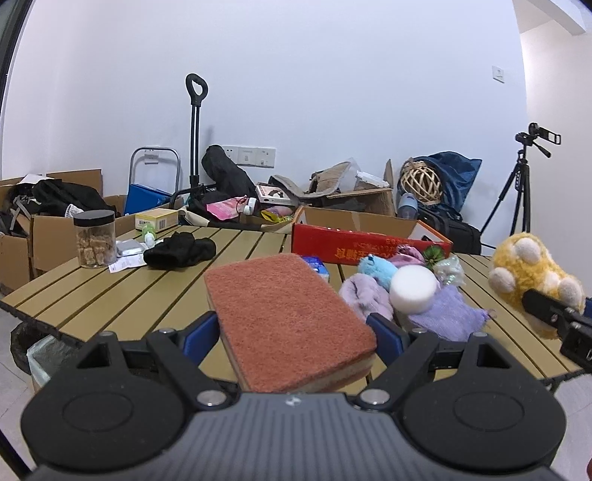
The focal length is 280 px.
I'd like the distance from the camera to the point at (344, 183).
39 in
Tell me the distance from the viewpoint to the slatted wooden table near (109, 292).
14 in
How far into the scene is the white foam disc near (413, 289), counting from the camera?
12 in
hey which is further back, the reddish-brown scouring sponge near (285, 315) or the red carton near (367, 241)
the red carton
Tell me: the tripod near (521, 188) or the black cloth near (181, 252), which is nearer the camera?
the black cloth
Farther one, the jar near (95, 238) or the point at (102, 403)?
the jar near (95, 238)
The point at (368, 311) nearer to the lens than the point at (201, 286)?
yes
